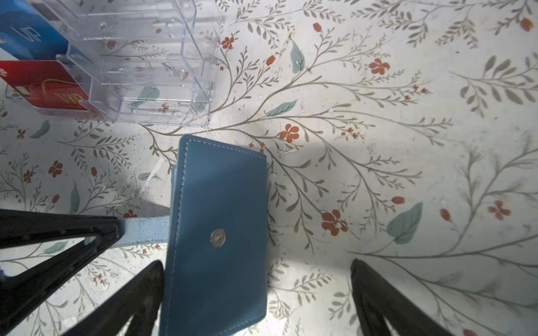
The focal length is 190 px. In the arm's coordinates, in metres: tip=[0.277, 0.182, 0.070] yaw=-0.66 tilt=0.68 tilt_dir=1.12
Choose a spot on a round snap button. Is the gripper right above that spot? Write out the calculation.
Round snap button: pixel (218, 238)
Where the gripper would land: (269, 246)
Offset right in the picture ≈ -0.024 m
Offset up in the picture ≈ 0.013 m
Picture right, in the arm's axes = (cos(yaw), sin(yaw)) = (cos(-0.66), sin(-0.66)) = (0.790, -0.613)
Picture up, in the arm's axes = (-sin(yaw), cos(yaw)) = (0.613, 0.790)
Move = offset right × picture right + offset up × picture up = -0.024 × (0.790, -0.613) + 0.013 × (0.613, 0.790) = (-0.011, 0.025) m
Goal = tip + move = (0.277, 0.182) + (-0.011, 0.025) = (0.266, 0.207) m
Length of the move = √((-0.011)² + 0.025²) = 0.027 m
Lined up (within 0.02 m)? 0.027 ≥ 0.02, so no
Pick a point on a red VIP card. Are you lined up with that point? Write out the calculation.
Red VIP card: pixel (43, 84)
Where the gripper would land: (269, 246)
Offset right in the picture ≈ -0.202 m
Offset up in the picture ≈ 0.134 m
Picture right, in the arm's axes = (cos(yaw), sin(yaw)) = (cos(-0.66), sin(-0.66)) = (0.790, -0.613)
Picture up, in the arm's axes = (-sin(yaw), cos(yaw)) = (0.613, 0.790)
Move = offset right × picture right + offset up × picture up = -0.202 × (0.790, -0.613) + 0.134 × (0.613, 0.790) = (-0.077, 0.230) m
Goal = tip + move = (0.277, 0.182) + (-0.077, 0.230) = (0.200, 0.412) m
Length of the move = √((-0.077)² + 0.230²) = 0.243 m
Lined up (within 0.02 m)? 0.243 ≥ 0.02, so no
